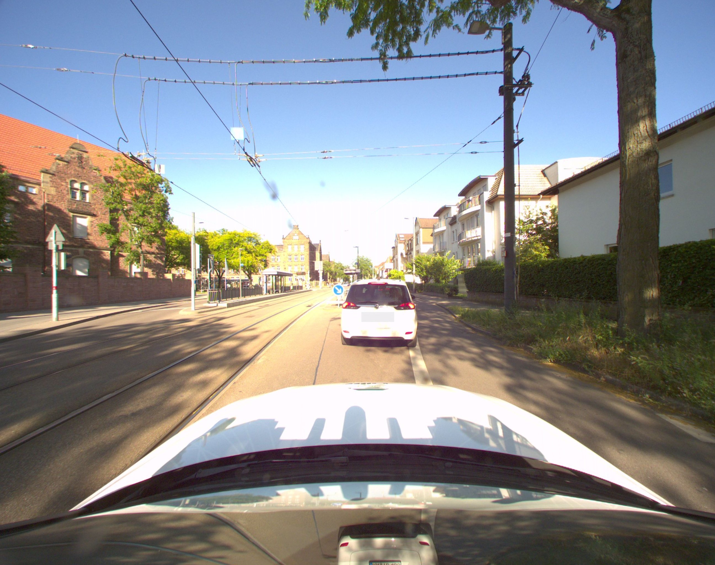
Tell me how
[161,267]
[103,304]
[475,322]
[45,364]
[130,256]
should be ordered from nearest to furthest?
1. [45,364]
2. [475,322]
3. [103,304]
4. [130,256]
5. [161,267]

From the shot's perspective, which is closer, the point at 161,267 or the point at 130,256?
the point at 130,256

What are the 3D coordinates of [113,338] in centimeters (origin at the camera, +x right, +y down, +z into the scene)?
(-760, 172, 817)

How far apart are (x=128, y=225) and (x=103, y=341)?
1451 inches

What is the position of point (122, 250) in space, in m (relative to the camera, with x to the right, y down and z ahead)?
(-30.63, -3.81, 34.12)

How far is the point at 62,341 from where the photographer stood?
7.63 meters

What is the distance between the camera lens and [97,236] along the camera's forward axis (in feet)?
104

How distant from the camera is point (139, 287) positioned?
2452cm

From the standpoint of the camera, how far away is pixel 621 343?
4.51 m

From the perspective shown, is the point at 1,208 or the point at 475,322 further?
the point at 1,208

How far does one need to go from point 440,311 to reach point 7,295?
2309 centimetres

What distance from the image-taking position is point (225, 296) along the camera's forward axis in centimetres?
2180

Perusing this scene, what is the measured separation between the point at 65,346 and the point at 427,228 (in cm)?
4842

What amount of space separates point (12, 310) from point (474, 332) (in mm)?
23123

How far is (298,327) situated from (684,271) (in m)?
10.6

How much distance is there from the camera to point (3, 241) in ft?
54.2

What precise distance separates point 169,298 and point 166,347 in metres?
27.8

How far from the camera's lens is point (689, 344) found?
3.85 meters

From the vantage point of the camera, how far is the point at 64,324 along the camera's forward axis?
1075 cm

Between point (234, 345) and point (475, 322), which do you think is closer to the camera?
point (234, 345)

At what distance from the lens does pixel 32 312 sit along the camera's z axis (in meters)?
14.3

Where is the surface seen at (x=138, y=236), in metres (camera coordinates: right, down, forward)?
(-24.99, -4.93, 29.86)

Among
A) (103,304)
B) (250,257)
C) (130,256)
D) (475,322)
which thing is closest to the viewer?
(475,322)
